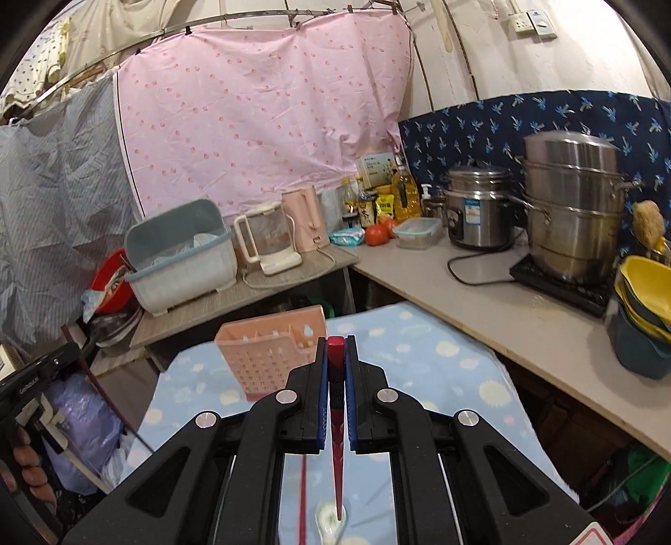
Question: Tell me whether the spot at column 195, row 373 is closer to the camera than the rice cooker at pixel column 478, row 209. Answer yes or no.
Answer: Yes

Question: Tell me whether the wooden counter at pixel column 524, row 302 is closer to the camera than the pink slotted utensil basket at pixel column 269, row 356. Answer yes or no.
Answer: No

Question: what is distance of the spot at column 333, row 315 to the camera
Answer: 100 centimeters

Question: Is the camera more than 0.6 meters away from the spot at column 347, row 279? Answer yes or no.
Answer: Yes

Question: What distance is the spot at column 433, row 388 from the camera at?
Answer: 39 centimeters

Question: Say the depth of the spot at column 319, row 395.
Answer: 8 centimeters

